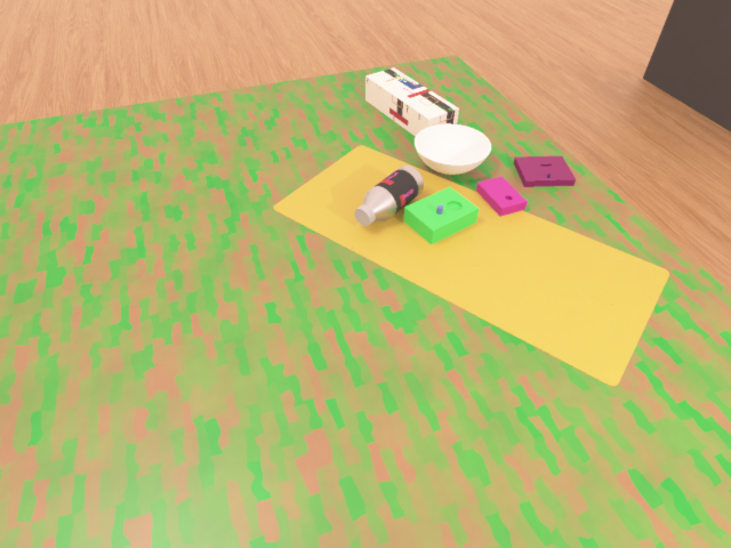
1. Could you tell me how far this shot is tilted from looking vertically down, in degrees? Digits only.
44
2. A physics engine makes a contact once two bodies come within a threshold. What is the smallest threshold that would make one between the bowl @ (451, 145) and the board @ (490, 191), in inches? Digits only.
1.1
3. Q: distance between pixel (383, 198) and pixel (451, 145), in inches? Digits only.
9.8
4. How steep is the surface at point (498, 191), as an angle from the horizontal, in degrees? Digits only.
0
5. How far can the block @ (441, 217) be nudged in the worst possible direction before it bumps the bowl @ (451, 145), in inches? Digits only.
1.7
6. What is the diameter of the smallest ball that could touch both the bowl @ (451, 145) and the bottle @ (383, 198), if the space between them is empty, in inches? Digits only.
2.0
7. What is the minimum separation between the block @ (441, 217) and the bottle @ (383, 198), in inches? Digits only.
0.3
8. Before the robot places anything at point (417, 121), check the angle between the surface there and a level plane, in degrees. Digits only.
90
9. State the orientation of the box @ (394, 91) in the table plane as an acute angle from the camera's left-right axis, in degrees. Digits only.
57
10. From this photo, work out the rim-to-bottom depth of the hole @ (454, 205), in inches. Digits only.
0.2
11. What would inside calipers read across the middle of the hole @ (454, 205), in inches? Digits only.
1.0
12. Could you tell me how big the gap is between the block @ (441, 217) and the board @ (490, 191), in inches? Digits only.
1.7
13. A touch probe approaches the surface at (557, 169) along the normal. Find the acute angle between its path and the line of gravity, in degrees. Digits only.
0
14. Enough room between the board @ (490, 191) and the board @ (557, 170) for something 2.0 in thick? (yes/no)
no
